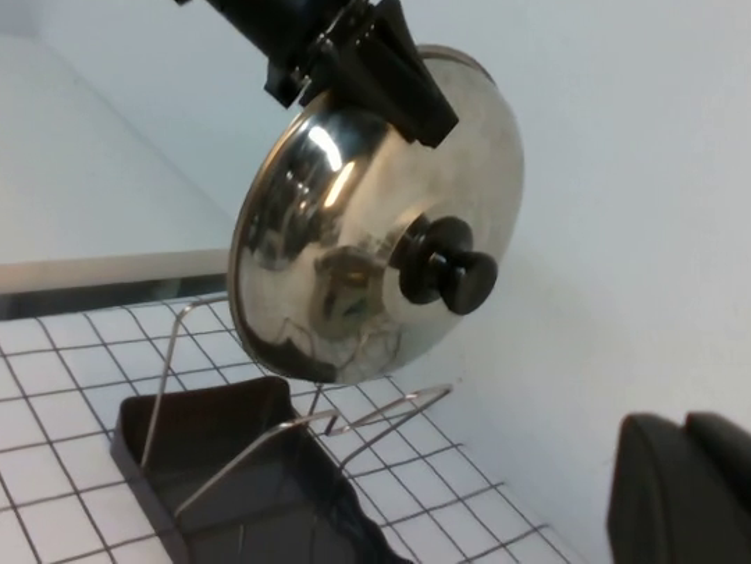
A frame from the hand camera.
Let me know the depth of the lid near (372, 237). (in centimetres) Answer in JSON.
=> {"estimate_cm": 41.2}
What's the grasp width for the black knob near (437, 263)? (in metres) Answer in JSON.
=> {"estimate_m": 0.054}
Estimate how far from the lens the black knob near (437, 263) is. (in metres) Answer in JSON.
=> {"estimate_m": 0.426}
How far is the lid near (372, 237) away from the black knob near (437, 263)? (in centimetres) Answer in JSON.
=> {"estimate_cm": 3.9}
